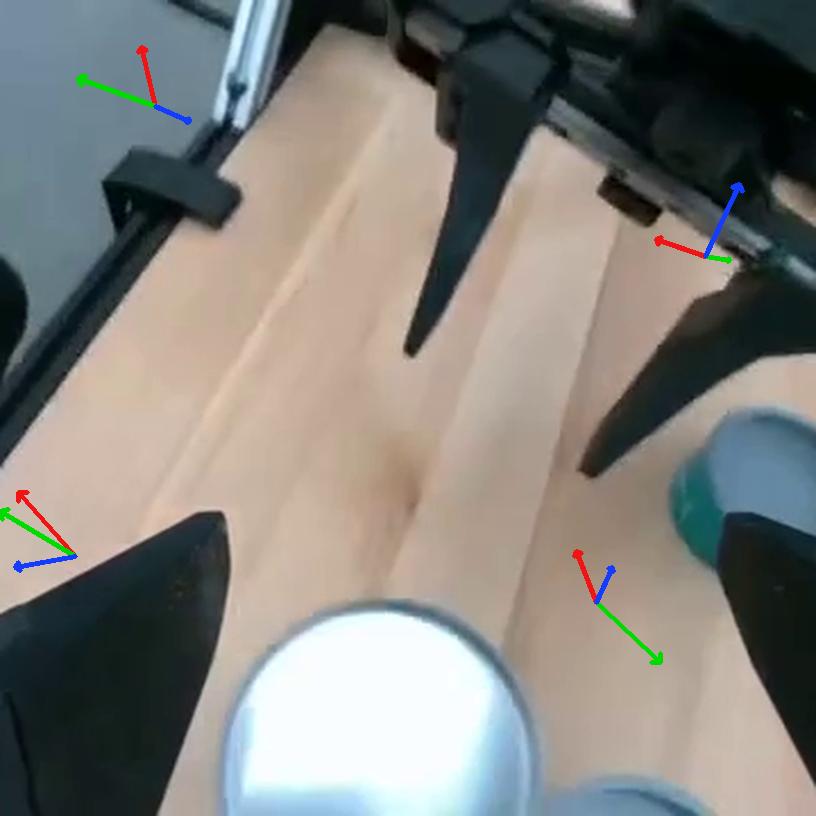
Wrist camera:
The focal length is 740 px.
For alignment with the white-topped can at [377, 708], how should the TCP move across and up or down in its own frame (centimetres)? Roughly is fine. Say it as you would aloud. Left by two centimetres / down by six centimetres
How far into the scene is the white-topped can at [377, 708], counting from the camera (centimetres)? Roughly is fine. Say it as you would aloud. Fifteen centimetres
